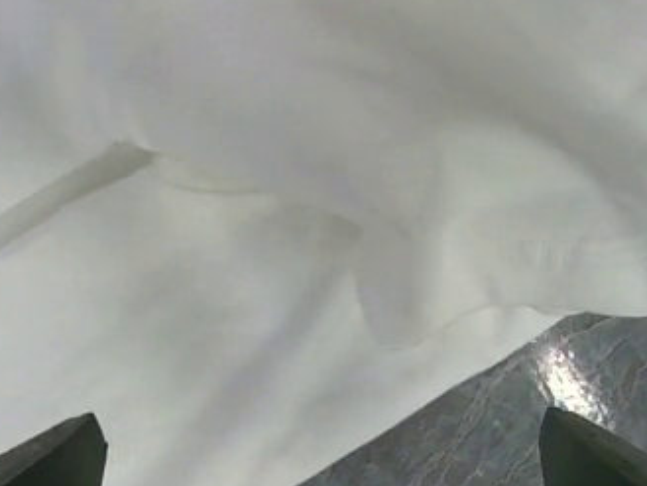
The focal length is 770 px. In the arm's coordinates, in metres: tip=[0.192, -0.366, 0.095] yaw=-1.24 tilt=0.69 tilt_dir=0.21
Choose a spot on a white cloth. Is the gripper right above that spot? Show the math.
White cloth: at (498, 83)
Spot straight below the gripper: (297, 349)
Gap right in the image ≈ 0.059 m
Gap up in the image ≈ 0.075 m
Image right, in the arm's axes = (cos(yaw), sin(yaw)) = (cos(-1.24), sin(-1.24)) = (0.325, -0.946)
Image up, in the arm's axes = (-sin(yaw), cos(yaw)) = (0.946, 0.325)
Move = gap right · image right + gap up · image up = 0.059 · (0.325, -0.946) + 0.075 · (0.946, 0.325) = (0.090, -0.031) m
New position = tip + move = (0.192, -0.366) + (0.090, -0.031) = (0.282, -0.397) m
Length of the move = √(0.090² + (-0.031)²) = 0.095 m
Lined up (within 0.02 m)? 0.095 ≥ 0.02, so no
